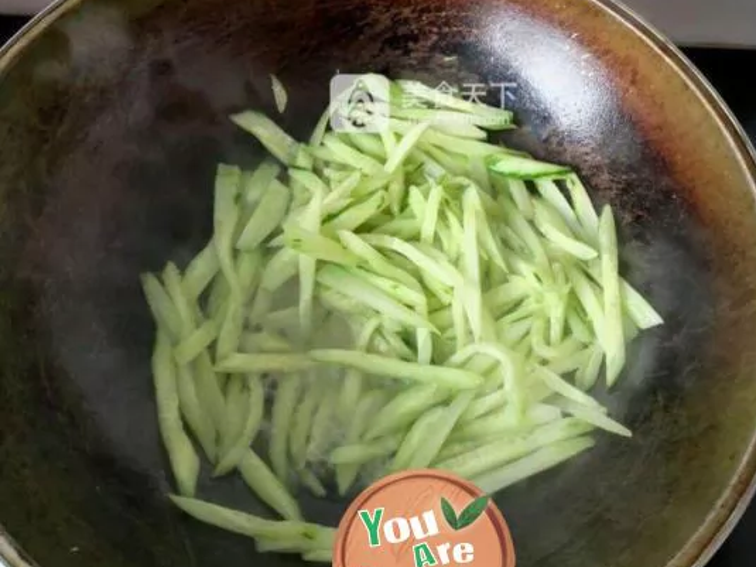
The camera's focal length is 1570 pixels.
Q1. What is the maximum extent of the green cucumber strip at 399,368?
A1. 8 cm

Q2. Guess how far the green cucumber strip at 399,368 is from the lens.
A2. 70 cm

